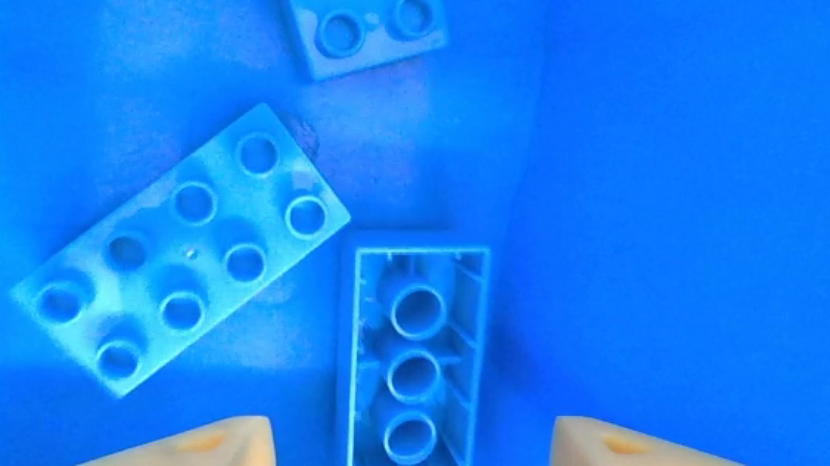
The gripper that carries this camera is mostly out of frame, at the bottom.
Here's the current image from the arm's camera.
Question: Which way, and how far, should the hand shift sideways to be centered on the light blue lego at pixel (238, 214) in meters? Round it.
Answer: 0.04 left

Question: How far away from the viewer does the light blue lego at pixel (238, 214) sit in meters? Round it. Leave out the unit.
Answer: 0.12

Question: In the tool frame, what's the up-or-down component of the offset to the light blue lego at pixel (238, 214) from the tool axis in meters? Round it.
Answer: 0.02 up

